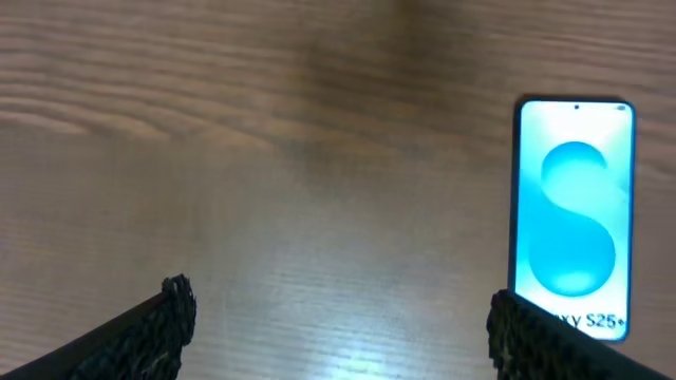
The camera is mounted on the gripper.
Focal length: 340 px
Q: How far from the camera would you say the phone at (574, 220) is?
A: 22.4 centimetres
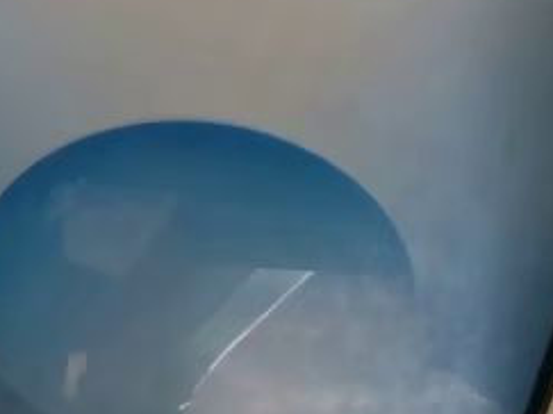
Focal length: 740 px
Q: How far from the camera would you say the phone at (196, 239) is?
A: 7.5 centimetres
